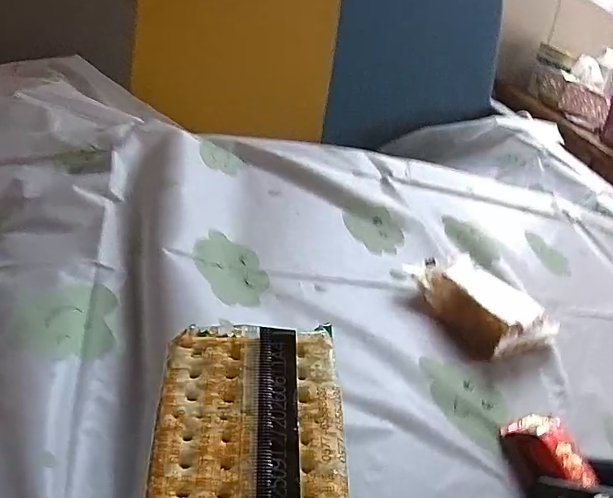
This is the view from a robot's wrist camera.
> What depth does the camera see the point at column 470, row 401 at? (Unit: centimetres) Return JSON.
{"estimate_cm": 24.3}
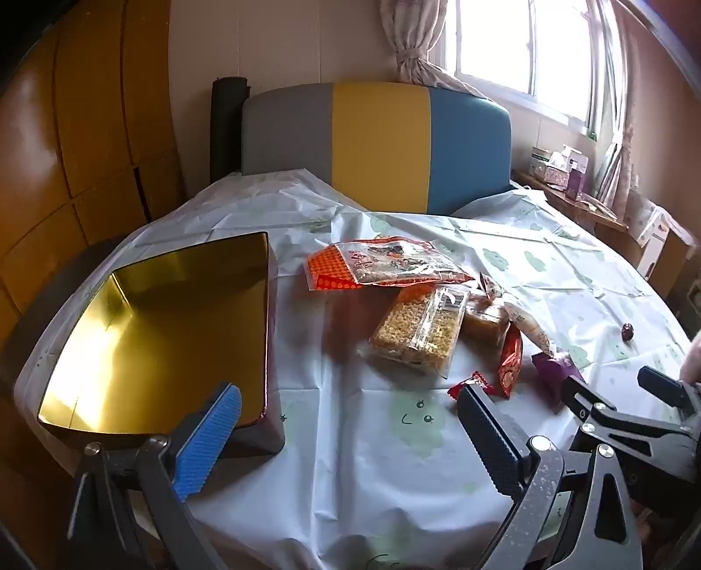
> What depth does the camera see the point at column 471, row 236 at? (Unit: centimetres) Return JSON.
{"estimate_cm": 45.7}
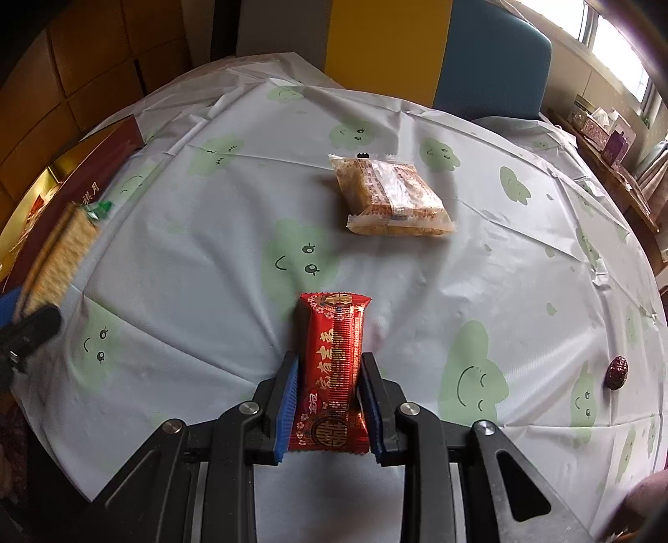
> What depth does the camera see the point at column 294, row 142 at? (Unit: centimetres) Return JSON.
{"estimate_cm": 21.2}
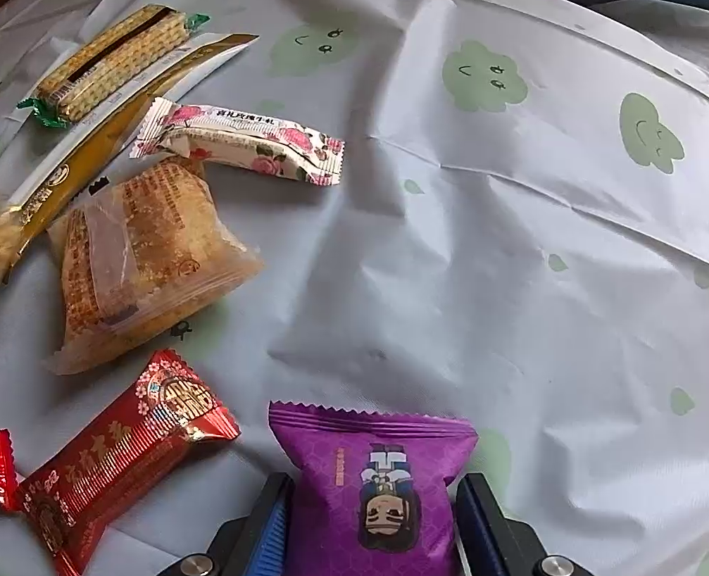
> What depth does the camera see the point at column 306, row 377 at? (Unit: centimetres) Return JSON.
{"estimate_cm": 12.9}
